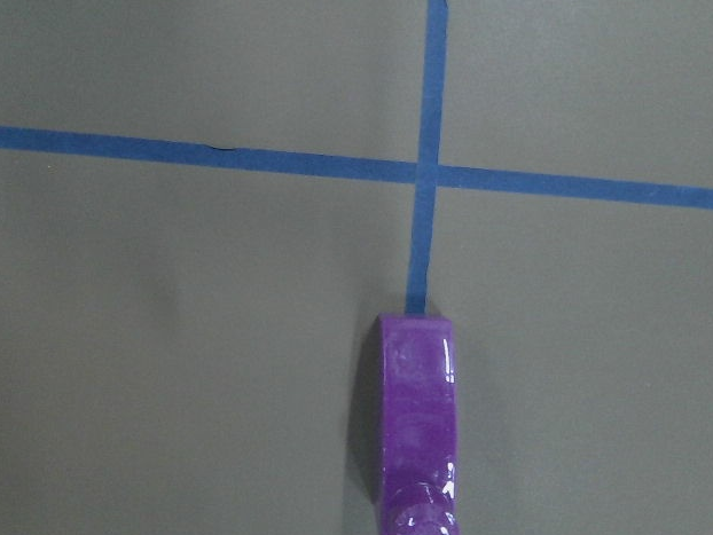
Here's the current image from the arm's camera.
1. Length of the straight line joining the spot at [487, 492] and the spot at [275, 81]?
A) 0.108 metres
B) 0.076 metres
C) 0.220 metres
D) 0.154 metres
C
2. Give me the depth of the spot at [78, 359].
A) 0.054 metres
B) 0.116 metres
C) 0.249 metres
C
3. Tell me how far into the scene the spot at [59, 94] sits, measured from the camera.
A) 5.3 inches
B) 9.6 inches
B
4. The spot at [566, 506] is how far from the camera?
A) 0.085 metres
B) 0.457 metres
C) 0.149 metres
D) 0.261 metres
D
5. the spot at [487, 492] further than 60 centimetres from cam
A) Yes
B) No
B
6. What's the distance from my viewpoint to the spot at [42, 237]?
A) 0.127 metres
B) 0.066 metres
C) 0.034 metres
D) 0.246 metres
D
